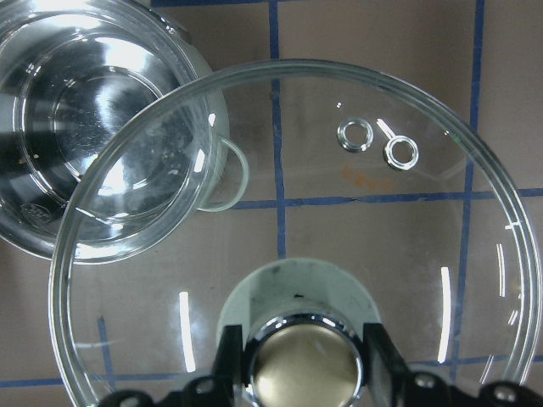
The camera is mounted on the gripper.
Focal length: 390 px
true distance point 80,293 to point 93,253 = 18.8 cm
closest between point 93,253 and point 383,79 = point 383,79
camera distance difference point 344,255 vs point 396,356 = 37.5 cm
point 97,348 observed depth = 52.3 cm
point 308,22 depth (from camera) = 44.3 cm
